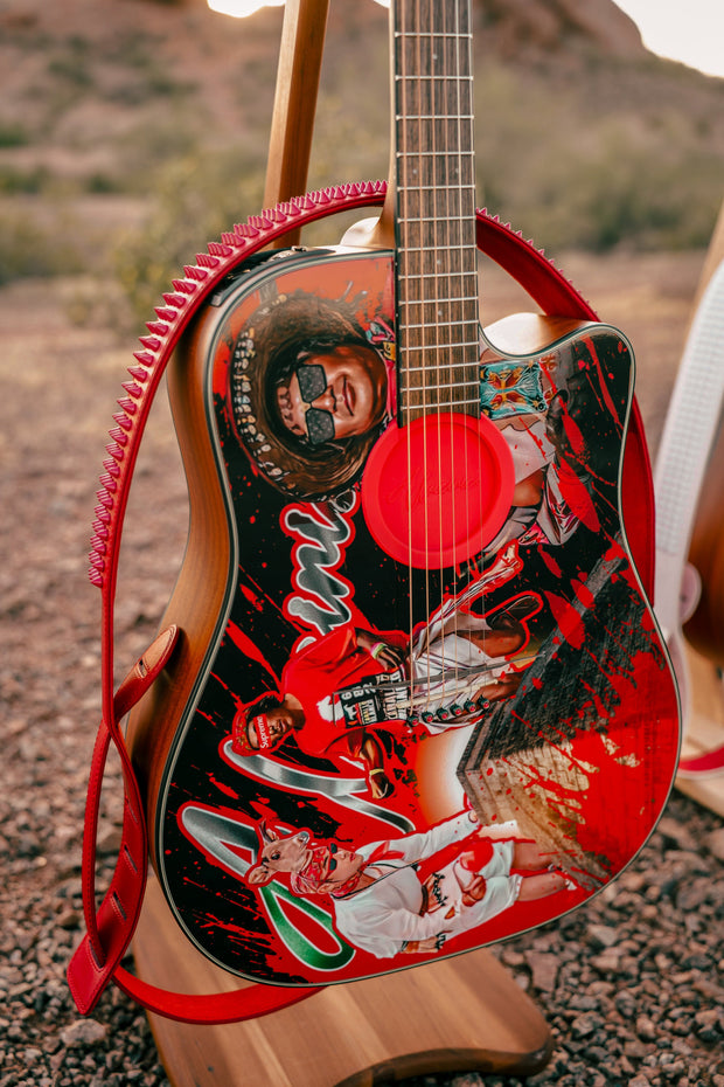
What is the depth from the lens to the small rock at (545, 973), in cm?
120.7
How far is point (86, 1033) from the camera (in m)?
1.069
